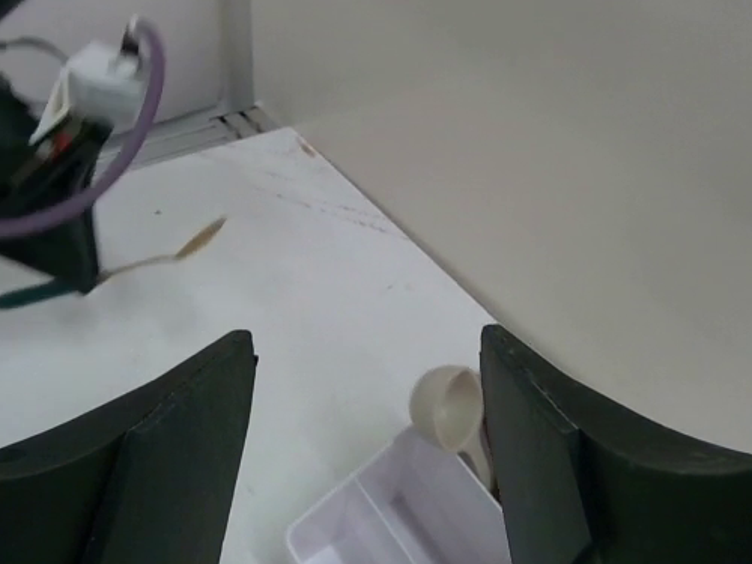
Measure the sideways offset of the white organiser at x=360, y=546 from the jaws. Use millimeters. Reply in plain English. The side offset from the fingertips to the white organiser at x=360, y=546 works out to 12 millimeters left.
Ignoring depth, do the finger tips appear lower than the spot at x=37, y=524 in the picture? No.
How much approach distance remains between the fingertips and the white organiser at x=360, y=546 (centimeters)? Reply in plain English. The gripper's remaining advance to be level with the white organiser at x=360, y=546 is 2 centimeters.
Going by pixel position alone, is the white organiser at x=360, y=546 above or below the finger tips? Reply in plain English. The white organiser at x=360, y=546 appears below the finger tips in the camera image.
